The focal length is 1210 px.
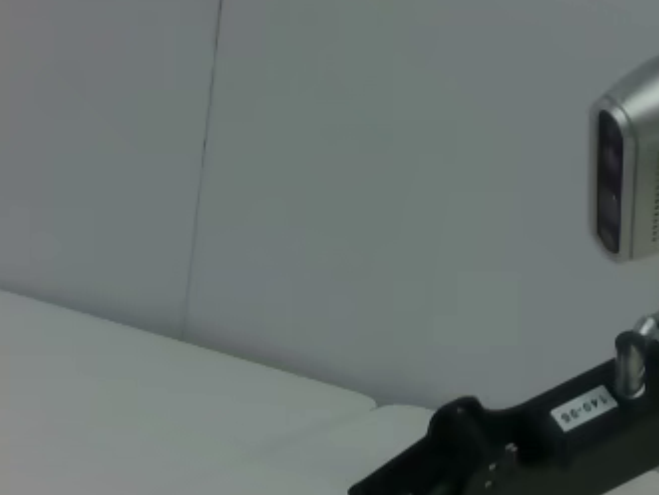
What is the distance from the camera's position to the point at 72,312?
3.566 feet

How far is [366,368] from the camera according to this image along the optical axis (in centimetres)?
97.3

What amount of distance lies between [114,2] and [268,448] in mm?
462

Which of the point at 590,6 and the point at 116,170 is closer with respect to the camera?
the point at 590,6

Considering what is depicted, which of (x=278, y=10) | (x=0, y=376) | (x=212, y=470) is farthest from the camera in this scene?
(x=278, y=10)

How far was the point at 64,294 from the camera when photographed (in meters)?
1.104

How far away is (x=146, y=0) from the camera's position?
40.89 inches

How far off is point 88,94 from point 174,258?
16.9 cm

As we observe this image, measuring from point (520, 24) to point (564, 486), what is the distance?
0.491 meters

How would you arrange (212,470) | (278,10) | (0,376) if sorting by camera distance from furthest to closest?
(278,10), (0,376), (212,470)

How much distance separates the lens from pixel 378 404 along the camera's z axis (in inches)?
38.06

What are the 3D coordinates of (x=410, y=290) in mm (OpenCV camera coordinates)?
(63, 34, 952)

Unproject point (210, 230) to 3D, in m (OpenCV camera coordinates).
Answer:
(-0.101, -0.015, 1.030)

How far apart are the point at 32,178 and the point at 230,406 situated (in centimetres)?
36.6

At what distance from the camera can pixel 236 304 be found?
1.024 m

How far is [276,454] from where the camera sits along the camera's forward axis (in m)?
0.771

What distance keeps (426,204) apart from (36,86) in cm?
39.3

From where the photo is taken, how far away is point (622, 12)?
34.04 inches

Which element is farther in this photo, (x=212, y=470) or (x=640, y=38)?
(x=640, y=38)

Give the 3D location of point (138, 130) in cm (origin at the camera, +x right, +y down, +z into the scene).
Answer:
(-16.6, -10.2, 105.4)

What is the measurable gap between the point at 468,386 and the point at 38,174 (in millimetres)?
445

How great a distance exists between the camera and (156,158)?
104.8 cm

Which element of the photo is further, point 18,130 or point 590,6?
point 18,130
